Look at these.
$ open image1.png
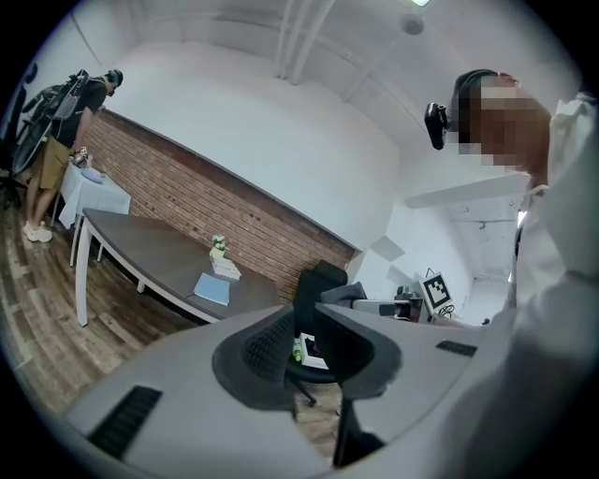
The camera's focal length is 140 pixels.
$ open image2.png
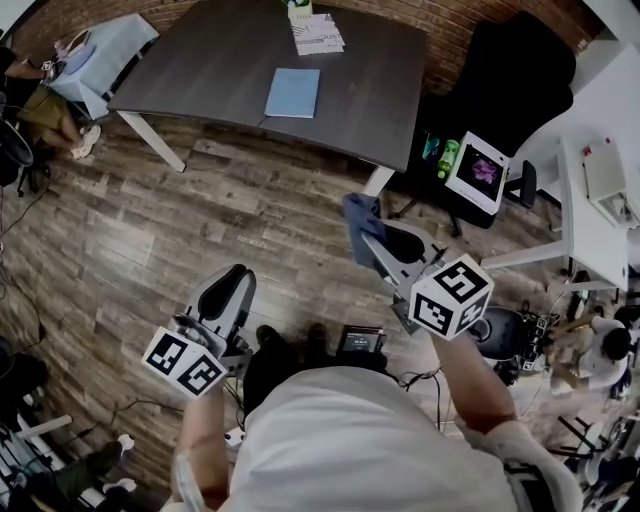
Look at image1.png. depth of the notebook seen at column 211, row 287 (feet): 1.8
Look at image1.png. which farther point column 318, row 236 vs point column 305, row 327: point column 318, row 236
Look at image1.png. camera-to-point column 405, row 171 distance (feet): 4.8
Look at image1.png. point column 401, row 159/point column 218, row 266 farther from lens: point column 401, row 159
